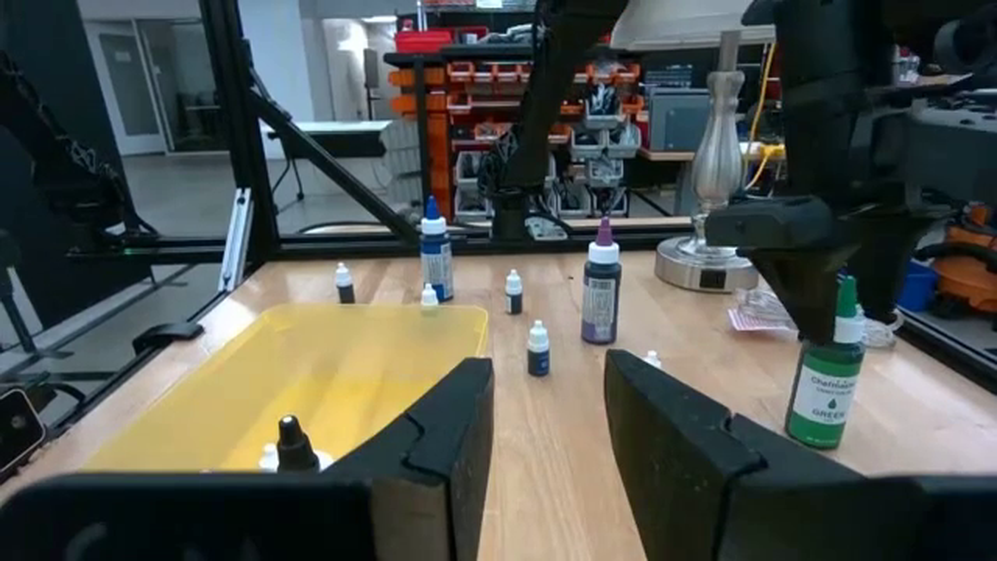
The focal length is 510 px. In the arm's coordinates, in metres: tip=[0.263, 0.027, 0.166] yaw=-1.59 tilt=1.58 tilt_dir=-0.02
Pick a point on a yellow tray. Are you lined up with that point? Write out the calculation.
Yellow tray: at (331, 363)
Where the gripper would land if lowered straight down: below the image
Gap right in the image ≈ -0.164 m
Gap up in the image ≈ 0.289 m
Image right, in the arm's axes = (cos(yaw), sin(yaw)) = (cos(-1.59), sin(-1.59)) = (-0.019, -1.000)
Image up, in the arm's axes = (-sin(yaw), cos(yaw)) = (1.000, -0.019)
Move = gap right × image right + gap up × image up = -0.164 × (-0.019, -1.000) + 0.289 × (1.000, -0.019) = (0.292, 0.159) m
New position = tip + move = (0.263, 0.027) + (0.292, 0.159) = (0.555, 0.186) m
Distance to move = √(0.292² + 0.159²) = 0.332 m
Lined up (within 0.02 m)? 0.332 ≥ 0.02, so no
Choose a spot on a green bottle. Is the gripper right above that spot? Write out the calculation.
Green bottle: at (826, 381)
Where the gripper would land if lowered straight down: below the image
Gap right in the image ≈ 0.195 m
Gap up in the image ≈ 0.185 m
Image right, in the arm's axes = (cos(yaw), sin(yaw)) = (cos(-1.59), sin(-1.59)) = (-0.019, -1.000)
Image up, in the arm's axes = (-sin(yaw), cos(yaw)) = (1.000, -0.019)
Move = gap right × image right + gap up × image up = 0.195 × (-0.019, -1.000) + 0.185 × (1.000, -0.019) = (0.181, -0.199) m
New position = tip + move = (0.263, 0.027) + (0.181, -0.199) = (0.444, -0.172) m
Distance to move = √(0.181² + (-0.199)²) = 0.269 m
Lined up (within 0.02 m)? 0.269 ≥ 0.02, so no
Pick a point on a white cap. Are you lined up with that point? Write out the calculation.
White cap: at (538, 343)
Where the gripper would land if lowered straight down: below the image
Gap right in the image ≈ 0.016 m
Gap up in the image ≈ 0.283 m
Image right, in the arm's axes = (cos(yaw), sin(yaw)) = (cos(-1.59), sin(-1.59)) = (-0.019, -1.000)
Image up, in the arm's axes = (-sin(yaw), cos(yaw)) = (1.000, -0.019)
Move = gap right × image right + gap up × image up = 0.016 × (-0.019, -1.000) + 0.283 × (1.000, -0.019) = (0.283, -0.021) m
New position = tip + move = (0.263, 0.027) + (0.283, -0.021) = (0.546, 0.006) m
Distance to move = √(0.283² + (-0.021)²) = 0.284 m
Lined up (within 0.02 m)? 0.284 ≥ 0.02, so no
